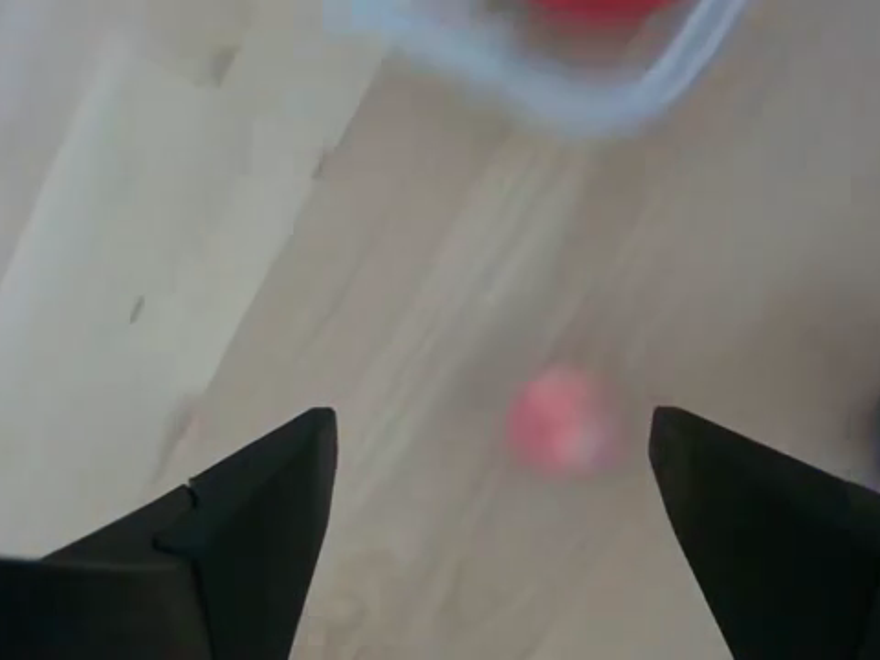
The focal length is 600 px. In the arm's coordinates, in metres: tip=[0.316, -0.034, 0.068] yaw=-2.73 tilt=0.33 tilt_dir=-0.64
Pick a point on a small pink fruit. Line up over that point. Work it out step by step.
Small pink fruit: at (561, 422)
Where the gripper would land: (520, 381)
Gap right in the image: about 0.012 m
Gap up in the image: about -0.012 m
Image right, in the arm's axes = (cos(yaw), sin(yaw)) = (cos(-2.73), sin(-2.73)) = (-0.916, -0.400)
Image up, in the arm's axes = (-sin(yaw), cos(yaw)) = (0.400, -0.916)
Move = gap right * image right + gap up * image up = 0.012 * (-0.916, -0.400) + (-0.012) * (0.400, -0.916) = (-0.016, 0.006) m
Target = tip + move = (0.316, -0.034) + (-0.016, 0.006) = (0.300, -0.028) m
Distance to move = sqrt((-0.016)^2 + 0.006^2) = 0.017 m
Lined up before moving (within 0.02 m)? 0.017 < 0.02, so yes
